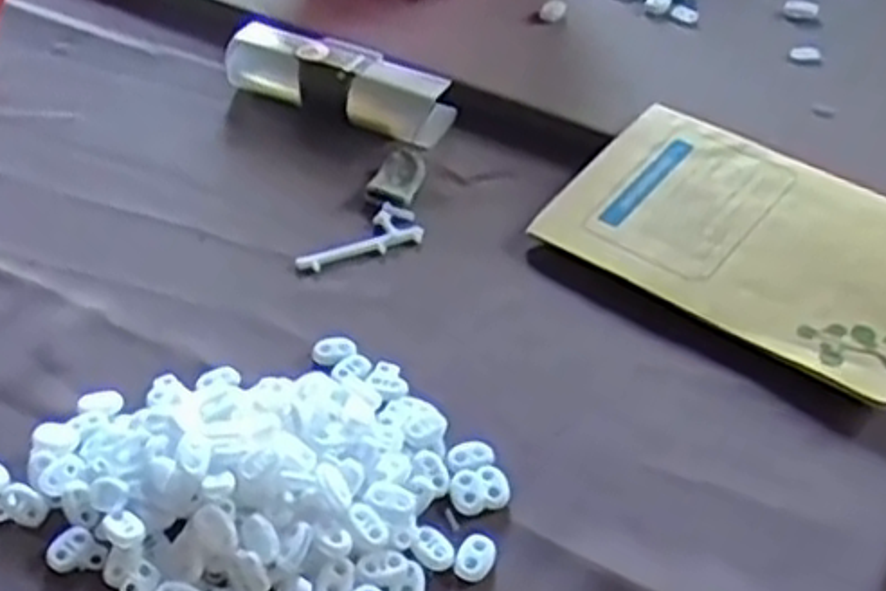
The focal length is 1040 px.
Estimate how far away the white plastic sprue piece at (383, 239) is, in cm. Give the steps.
Edges: (293, 265), (423, 228)
True size ≈ 7.8 cm
Size in the image = sqrt((423 - 293)^2 + (265 - 228)^2) = 135 px
Depth = focal length * true size / size in the image = 1040 * 7.8 / 135 = 60.1 cm
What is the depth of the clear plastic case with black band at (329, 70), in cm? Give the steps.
Edges: (228, 41), (455, 117)
True size ≈ 15.7 cm
Size in the image = sqrt((455 - 228)^2 + (117 - 41)^2) = 239 px
Depth = focal length * true size / size in the image = 1040 * 15.7 / 239 = 68.3 cm
